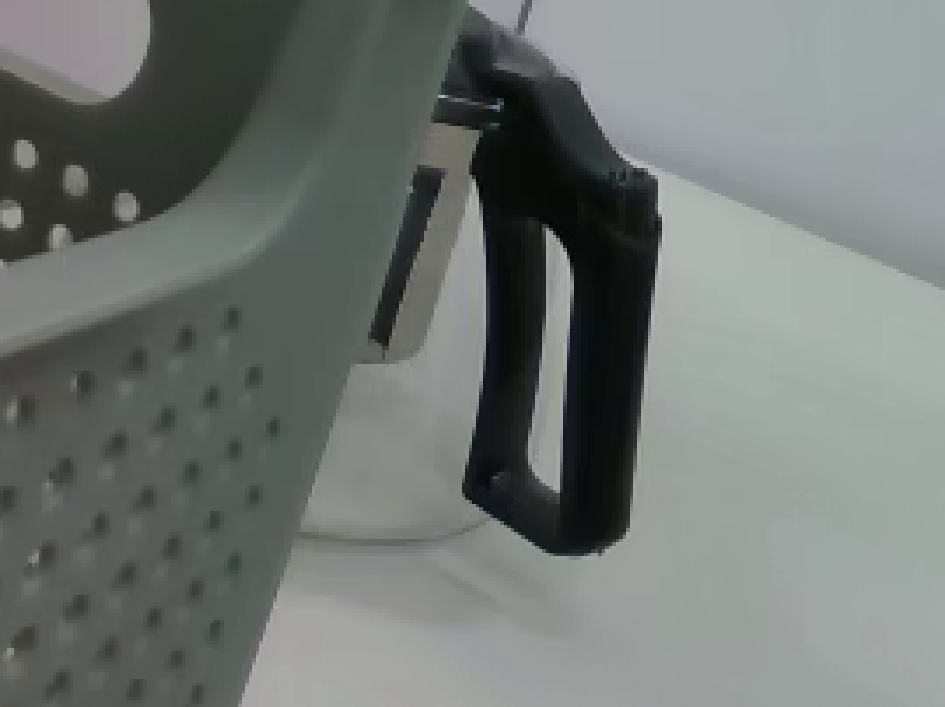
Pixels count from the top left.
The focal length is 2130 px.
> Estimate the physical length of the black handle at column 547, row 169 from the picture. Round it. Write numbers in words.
eleven centimetres
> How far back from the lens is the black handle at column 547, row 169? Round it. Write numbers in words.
forty-seven centimetres
